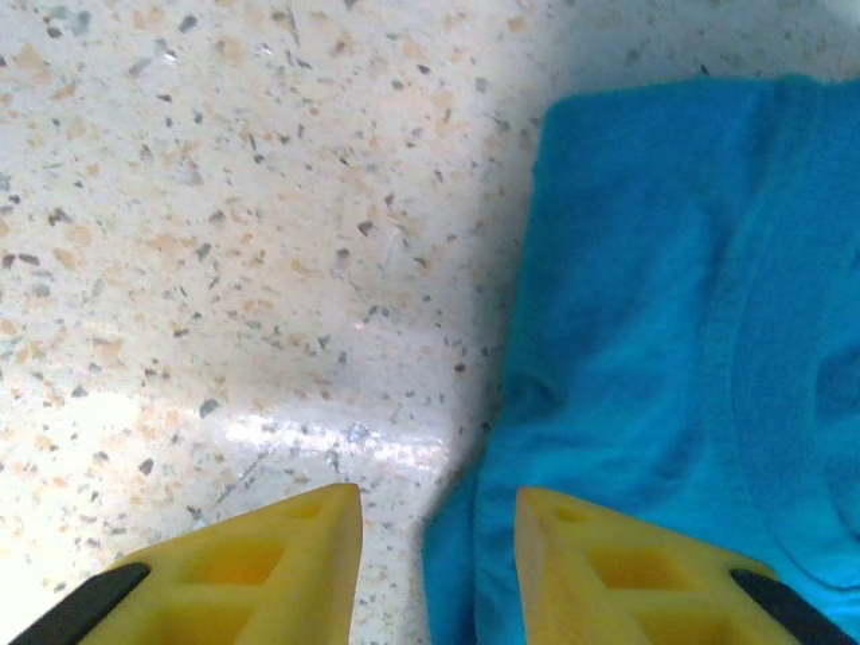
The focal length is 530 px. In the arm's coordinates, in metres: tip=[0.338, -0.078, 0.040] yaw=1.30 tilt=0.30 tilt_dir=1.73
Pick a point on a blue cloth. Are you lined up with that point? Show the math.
Blue cloth: at (681, 368)
Where the gripper would land: (402, 428)
Error right in the image ≈ 0.055 m
Error up in the image ≈ 0.017 m
Image right, in the arm's axes = (cos(yaw), sin(yaw)) = (cos(1.30), sin(1.30)) = (0.267, 0.964)
Image up, in the arm's axes = (-sin(yaw), cos(yaw)) = (-0.964, 0.267)
Move = error right × image right + error up × image up = 0.055 × (0.267, 0.964) + 0.017 × (-0.964, 0.267) = (-0.002, 0.058) m
Target = tip + move = (0.338, -0.078) + (-0.002, 0.058) = (0.336, -0.020) m
Distance to move = √((-0.002)² + 0.058²) = 0.058 m
Lined up (within 0.02 m)? 0.058 ≥ 0.02, so no
